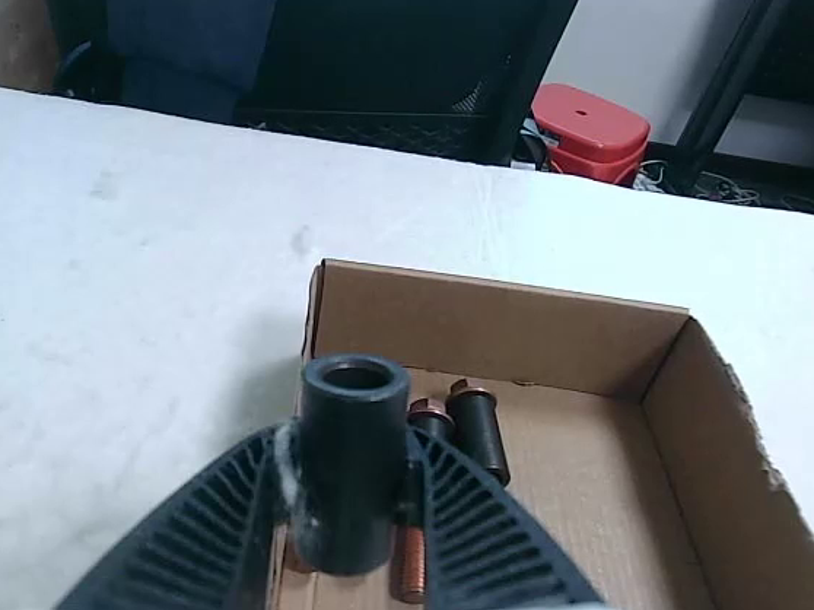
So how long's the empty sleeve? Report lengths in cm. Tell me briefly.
Measured along its longest side, the empty sleeve is about 4.1 cm.
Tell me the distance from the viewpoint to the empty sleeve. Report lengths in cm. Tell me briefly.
The empty sleeve has a depth from the camera of 11.3 cm.
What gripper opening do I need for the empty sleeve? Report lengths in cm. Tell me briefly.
The empty sleeve has a width of 1.9 cm.
